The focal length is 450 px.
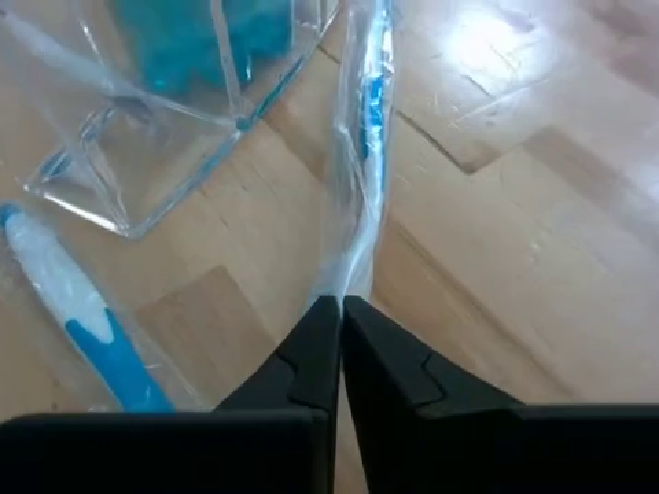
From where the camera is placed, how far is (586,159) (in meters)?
0.163

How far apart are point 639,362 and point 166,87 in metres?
0.187

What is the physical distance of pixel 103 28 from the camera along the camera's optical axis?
0.674ft

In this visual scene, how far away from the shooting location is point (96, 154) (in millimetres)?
163

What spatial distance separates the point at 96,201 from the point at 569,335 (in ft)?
0.512

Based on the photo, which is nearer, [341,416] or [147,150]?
[341,416]

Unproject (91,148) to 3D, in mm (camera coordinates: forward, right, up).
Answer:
(165, -91, 37)

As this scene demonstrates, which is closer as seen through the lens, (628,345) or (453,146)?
(628,345)

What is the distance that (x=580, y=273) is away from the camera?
0.139 metres

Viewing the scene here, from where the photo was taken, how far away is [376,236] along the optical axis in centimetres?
14.5

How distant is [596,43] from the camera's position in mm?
199

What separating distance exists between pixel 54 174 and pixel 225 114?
0.067 metres

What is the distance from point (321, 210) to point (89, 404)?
0.089 metres

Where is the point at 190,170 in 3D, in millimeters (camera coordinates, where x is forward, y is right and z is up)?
(159, -50, 28)

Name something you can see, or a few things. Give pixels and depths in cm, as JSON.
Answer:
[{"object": "wrapped toothbrush", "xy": [370, 95], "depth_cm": 17.7}]

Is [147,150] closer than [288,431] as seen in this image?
No

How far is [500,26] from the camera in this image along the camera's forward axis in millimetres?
205

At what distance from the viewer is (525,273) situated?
0.139 metres
